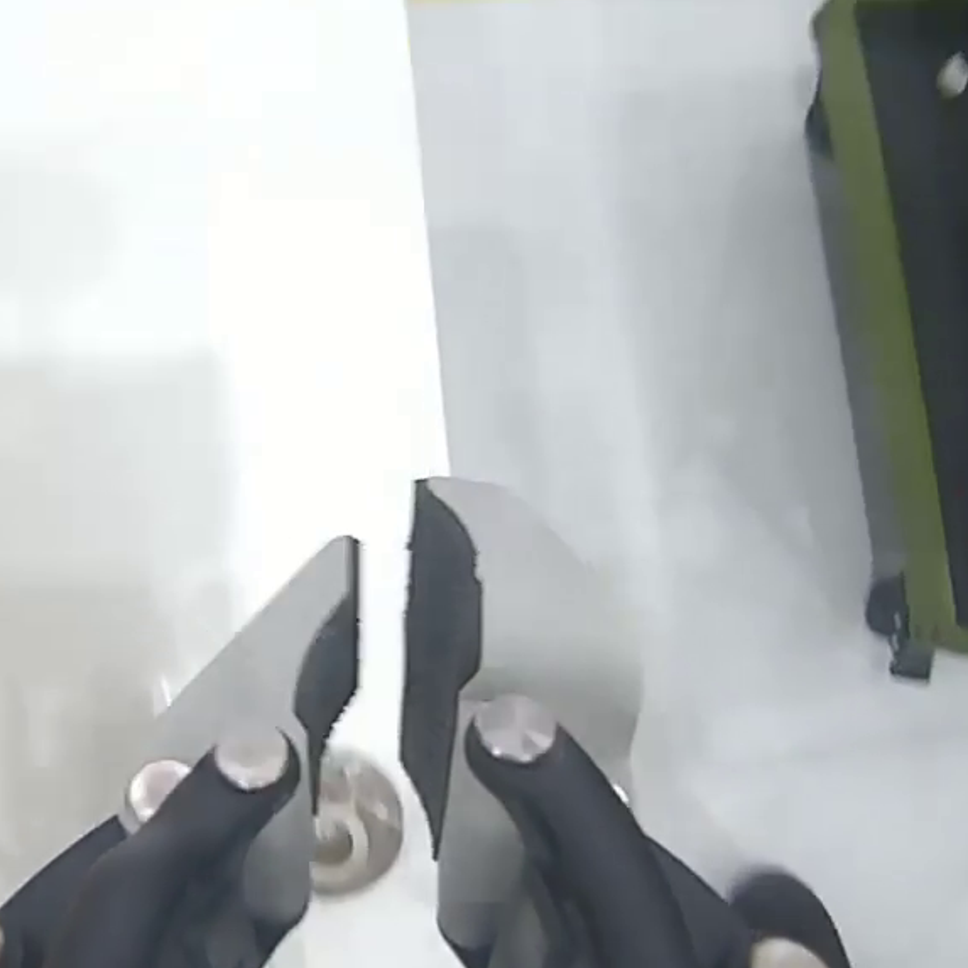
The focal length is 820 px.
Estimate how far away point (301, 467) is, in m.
0.31
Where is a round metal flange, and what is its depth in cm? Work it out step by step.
Pixel: (360, 803)
Opposite edges: (354, 891), (363, 756)
Span in pixels = √((363 − 354)² + (891 − 756)²) = 135 px
Actual span ≈ 5.2 cm
Depth = focal length × actual span / span in pixels = 820 × 5.2 / 135 = 31.6 cm
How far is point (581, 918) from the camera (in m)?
0.07
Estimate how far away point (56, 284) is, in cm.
30.6
